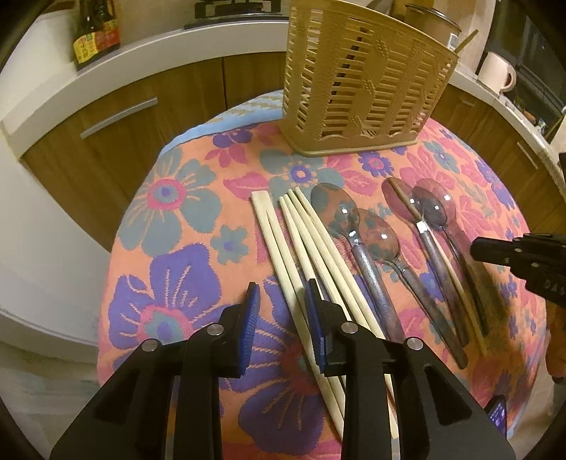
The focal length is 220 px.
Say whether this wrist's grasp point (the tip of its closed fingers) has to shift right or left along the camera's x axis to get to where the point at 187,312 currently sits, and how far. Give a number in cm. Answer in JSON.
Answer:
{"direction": "left", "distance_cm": 5.9}

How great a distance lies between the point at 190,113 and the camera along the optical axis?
28.7 cm

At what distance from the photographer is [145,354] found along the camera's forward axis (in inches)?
2.27

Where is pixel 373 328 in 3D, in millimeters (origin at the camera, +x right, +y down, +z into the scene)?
(58, 60, 121)

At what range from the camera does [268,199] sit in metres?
0.162

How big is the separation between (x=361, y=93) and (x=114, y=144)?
366 mm

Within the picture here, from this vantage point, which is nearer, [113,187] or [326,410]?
[326,410]

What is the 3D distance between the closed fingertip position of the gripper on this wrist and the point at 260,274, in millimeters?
18

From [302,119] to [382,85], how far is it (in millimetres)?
79

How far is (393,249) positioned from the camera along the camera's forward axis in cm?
15.2

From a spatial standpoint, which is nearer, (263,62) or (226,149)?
(226,149)

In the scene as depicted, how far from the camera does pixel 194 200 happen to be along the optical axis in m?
0.160

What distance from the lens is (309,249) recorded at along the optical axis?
5.71 inches

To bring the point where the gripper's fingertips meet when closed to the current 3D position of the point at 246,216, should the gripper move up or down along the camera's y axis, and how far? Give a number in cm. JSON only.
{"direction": "up", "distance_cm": 4.9}

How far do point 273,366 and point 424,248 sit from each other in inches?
5.88

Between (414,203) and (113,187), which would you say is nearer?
(414,203)

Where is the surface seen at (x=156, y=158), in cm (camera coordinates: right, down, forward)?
(-22.7, -13.8, 32.5)

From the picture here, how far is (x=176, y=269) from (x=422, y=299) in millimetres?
179

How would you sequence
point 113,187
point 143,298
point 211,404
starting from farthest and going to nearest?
point 113,187, point 143,298, point 211,404

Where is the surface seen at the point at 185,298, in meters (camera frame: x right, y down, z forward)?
(-0.062, 0.040, 0.124)

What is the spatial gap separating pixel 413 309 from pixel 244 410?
13.2 centimetres

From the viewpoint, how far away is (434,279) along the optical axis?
14.4cm

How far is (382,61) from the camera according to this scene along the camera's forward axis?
116 millimetres

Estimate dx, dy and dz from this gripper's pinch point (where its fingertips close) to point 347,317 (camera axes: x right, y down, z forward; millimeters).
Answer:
(41, 17, -6)

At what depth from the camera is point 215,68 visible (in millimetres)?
240

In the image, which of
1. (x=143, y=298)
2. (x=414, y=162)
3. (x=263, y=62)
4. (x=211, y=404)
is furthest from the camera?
(x=263, y=62)
